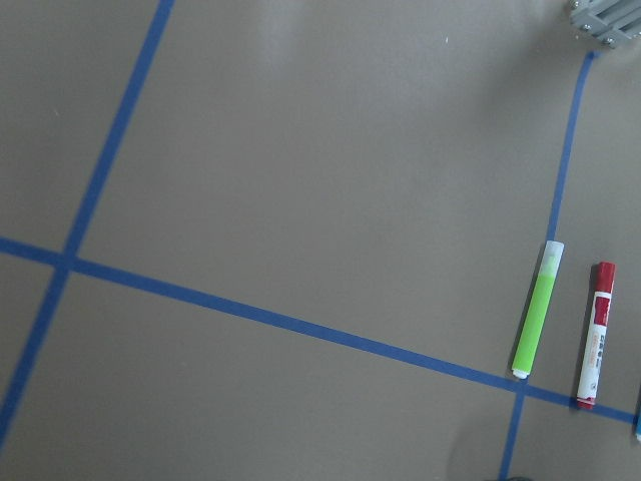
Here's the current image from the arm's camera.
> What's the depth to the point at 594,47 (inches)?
Approx. 19.4 inches
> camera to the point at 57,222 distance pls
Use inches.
Approx. 12.8 inches
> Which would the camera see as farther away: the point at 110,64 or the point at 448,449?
The point at 448,449
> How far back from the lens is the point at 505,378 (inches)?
Approx. 17.0 inches
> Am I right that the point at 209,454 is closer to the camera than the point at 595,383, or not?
Yep
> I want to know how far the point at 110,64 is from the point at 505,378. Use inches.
Approx. 16.7 inches
